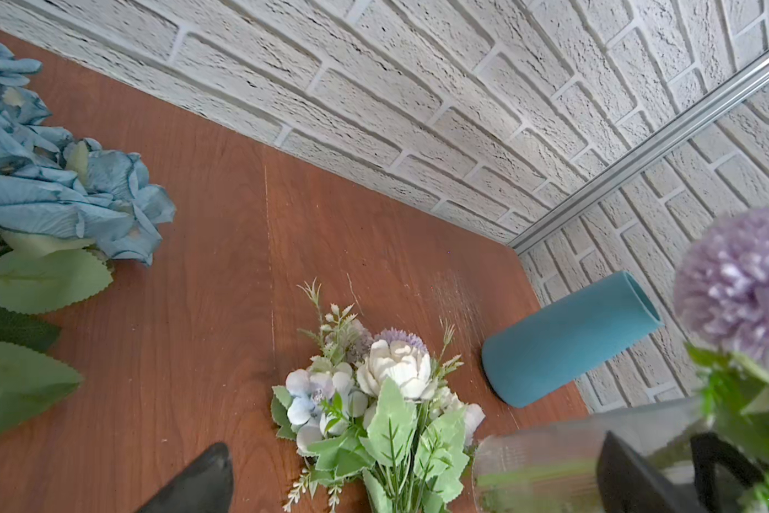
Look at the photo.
Q1. After a top-bottom mirror of this image, would the teal cylinder vase sit in the right or left half?
A1. right

Q2. Would the teal cylinder vase need a longer hook than the white bloom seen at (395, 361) to pull it in to the camera?
A2. yes

Q3. Is the strip of image to the left of the teal cylinder vase wider than the strip to its right?
A3. yes

